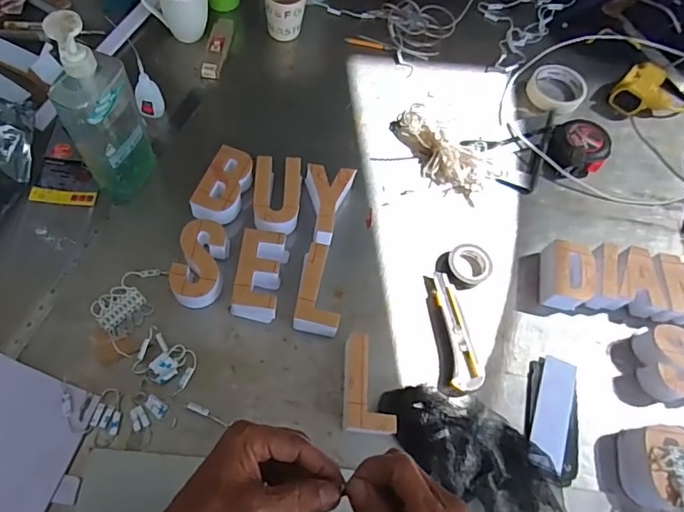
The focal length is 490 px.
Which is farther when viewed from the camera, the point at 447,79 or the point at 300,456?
the point at 447,79

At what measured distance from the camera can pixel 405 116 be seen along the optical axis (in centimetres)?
82.3

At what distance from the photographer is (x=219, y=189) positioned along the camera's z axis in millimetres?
684

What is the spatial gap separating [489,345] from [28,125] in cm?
72.3

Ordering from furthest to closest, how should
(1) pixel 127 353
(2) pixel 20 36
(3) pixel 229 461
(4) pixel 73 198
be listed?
1. (2) pixel 20 36
2. (4) pixel 73 198
3. (1) pixel 127 353
4. (3) pixel 229 461

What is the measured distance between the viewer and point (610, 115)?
911 mm

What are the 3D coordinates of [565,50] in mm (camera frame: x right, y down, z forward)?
(389, -369, 912)

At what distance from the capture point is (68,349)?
1.969 feet

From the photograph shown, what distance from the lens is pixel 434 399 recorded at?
2.109ft

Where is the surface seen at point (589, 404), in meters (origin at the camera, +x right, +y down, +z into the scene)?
(0.297, 0.180, 0.670)

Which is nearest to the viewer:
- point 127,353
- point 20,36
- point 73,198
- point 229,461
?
point 229,461

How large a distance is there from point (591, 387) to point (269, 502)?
0.481 meters

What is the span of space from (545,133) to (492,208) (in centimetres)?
17.6

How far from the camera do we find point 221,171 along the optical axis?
68.8 cm

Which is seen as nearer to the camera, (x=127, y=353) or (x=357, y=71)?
(x=127, y=353)

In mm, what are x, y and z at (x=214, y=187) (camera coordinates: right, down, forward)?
(-184, -98, 681)

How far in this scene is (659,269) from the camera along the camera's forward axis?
0.721 metres

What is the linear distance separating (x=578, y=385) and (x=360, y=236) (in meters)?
0.333

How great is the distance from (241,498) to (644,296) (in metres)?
0.597

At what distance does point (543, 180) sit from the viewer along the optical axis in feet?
2.628

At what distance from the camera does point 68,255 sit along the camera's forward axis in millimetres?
643

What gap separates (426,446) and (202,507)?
32.1 centimetres

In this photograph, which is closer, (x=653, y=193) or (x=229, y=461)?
(x=229, y=461)
